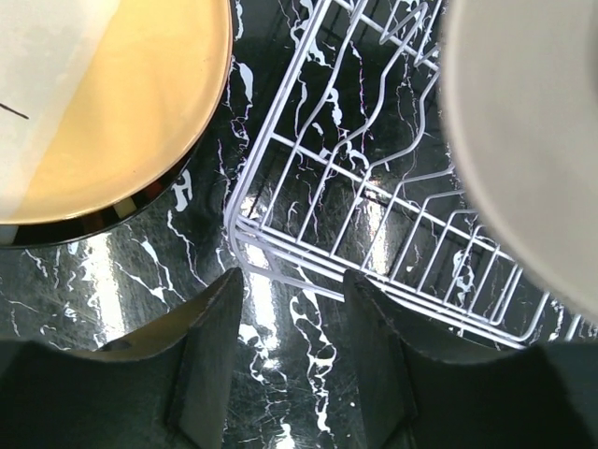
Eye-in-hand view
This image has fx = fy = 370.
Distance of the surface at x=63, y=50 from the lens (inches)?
6.9in
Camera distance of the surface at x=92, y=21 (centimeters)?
17.8cm
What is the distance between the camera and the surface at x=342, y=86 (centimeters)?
28.8cm
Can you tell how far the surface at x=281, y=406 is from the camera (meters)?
0.304m
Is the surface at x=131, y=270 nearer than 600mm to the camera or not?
yes
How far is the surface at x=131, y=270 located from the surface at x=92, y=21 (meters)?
0.152m
